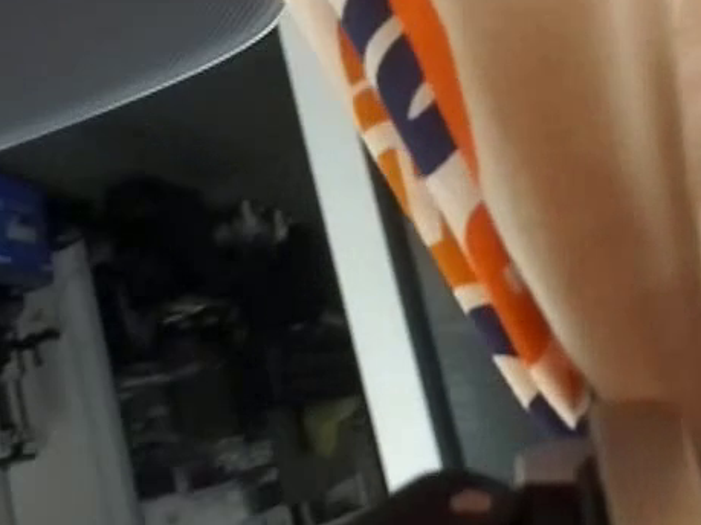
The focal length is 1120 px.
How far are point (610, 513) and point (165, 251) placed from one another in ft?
17.752

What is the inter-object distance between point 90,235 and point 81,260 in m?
0.127

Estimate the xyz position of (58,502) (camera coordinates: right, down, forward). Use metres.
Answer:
(-1.333, 1.110, 5.290)

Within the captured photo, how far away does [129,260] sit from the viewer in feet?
17.771

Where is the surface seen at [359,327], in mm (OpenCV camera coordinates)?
(21, 131, 2255)

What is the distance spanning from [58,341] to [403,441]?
11.686 ft

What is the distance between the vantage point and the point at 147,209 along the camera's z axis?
542.2 centimetres

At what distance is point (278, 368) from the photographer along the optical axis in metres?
5.688

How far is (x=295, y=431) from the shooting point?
5.756 meters

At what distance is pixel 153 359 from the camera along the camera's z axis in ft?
18.295

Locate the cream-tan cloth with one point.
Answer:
(684, 17)

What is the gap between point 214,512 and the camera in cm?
573.3

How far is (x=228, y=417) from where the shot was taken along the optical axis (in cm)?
565.7

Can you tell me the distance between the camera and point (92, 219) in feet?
17.792

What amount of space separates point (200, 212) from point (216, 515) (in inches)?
60.58
